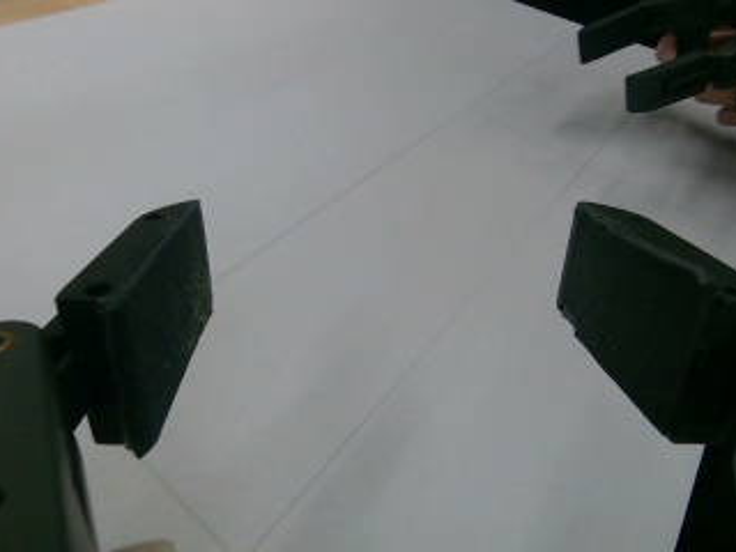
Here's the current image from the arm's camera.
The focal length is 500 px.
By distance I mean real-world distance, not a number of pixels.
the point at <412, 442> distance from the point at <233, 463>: 6.4 centimeters
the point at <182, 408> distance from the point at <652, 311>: 15.5 centimeters
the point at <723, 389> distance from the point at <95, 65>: 39.0 centimeters
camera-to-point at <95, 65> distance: 33.6 centimeters
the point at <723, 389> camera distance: 8.0 centimeters
